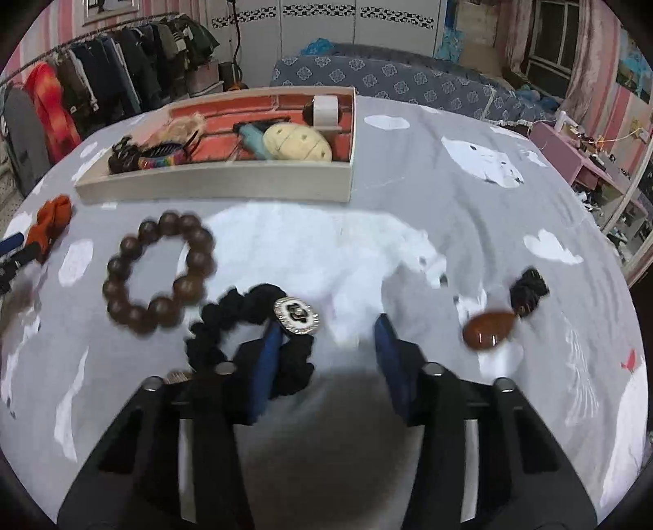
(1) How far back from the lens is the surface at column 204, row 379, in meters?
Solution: 0.066 m
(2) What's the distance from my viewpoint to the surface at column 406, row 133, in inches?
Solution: 10.6 in
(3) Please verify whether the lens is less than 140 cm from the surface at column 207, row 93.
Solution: no
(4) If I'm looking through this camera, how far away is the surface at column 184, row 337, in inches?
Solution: 4.7 in
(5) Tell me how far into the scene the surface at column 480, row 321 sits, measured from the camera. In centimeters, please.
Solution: 11.9 cm
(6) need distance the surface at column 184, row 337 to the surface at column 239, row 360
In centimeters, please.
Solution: 6.2 cm
